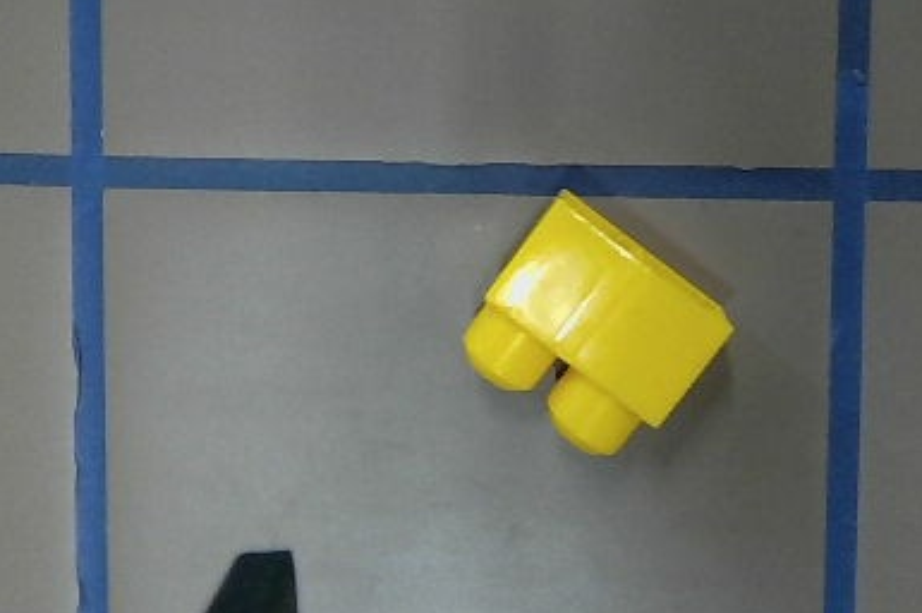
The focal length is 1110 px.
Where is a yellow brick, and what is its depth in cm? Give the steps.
Position in the image: (599, 329)
Edges: (505, 267), (681, 399)
Apparent size = √((681 − 505)² + (399 − 267)²) = 220 px
Real size ≈ 6.3 cm
Distance = focal length × real size ÷ apparent size = 1110 × 6.3 ÷ 220 = 31.8 cm
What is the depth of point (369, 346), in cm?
35.4
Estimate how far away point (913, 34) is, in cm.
34.4
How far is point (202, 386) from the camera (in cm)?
35.6
